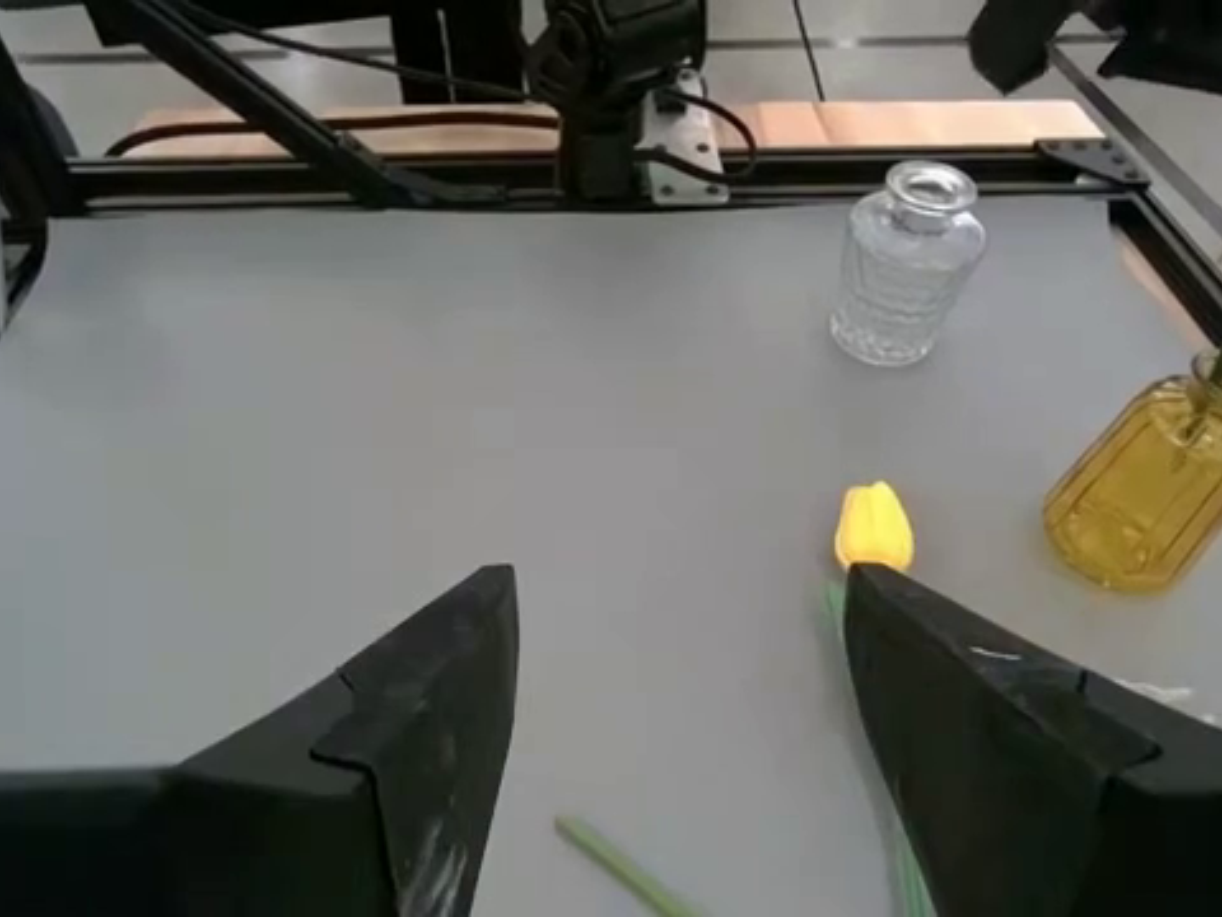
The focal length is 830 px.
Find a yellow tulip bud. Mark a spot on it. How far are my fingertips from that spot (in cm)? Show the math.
Where the fingertips would meet: at (686, 603), depth: about 10.9 cm
Yellow tulip bud: at (874, 526), depth: about 36.7 cm
Ahead = object depth - fingertip depth = 36.7 - 10.9 = 25.8 cm
Right of the fingertips: about 10.9 cm
Down from the fingertips: about 0.9 cm
Straight-line distance = sqrt(ahead^2 + right^2 + down^2) = sqrt(25.8^2 + 10.9^2 + 0.9^2) = 28.0 cm
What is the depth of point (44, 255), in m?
0.535
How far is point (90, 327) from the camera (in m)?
0.491
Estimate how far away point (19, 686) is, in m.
0.344
